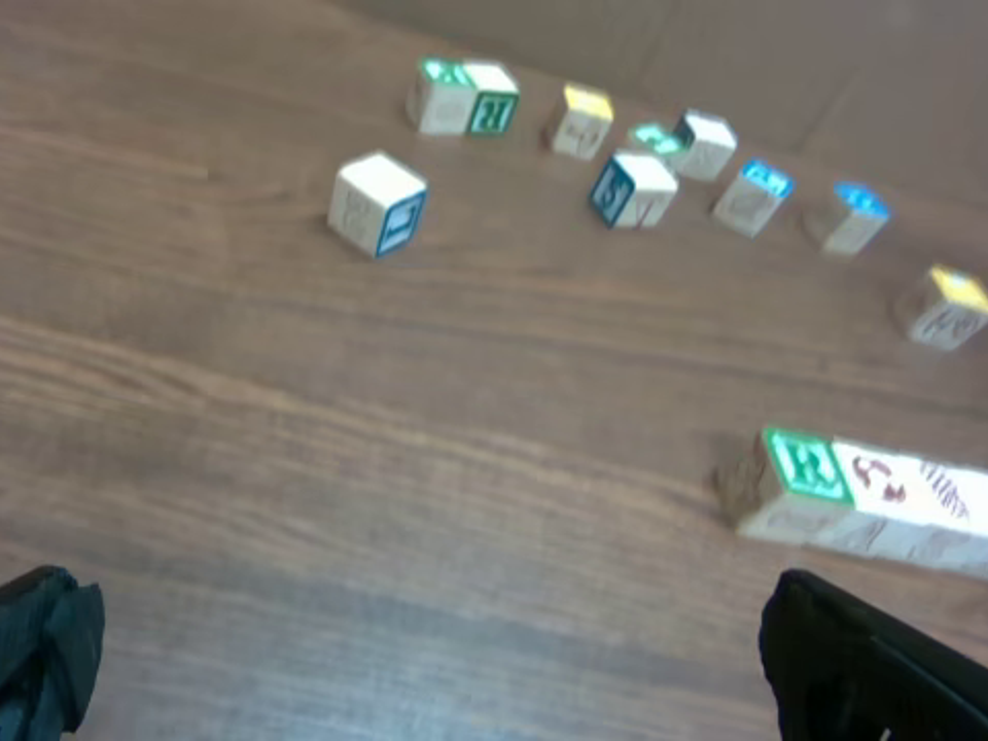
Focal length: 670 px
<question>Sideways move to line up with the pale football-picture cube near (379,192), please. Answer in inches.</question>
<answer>0.5 in left</answer>
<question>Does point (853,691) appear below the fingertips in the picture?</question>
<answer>yes</answer>
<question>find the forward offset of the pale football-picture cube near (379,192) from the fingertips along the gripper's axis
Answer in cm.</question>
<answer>roughly 22.4 cm</answer>
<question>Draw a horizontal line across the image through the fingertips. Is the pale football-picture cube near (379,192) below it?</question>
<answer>no</answer>
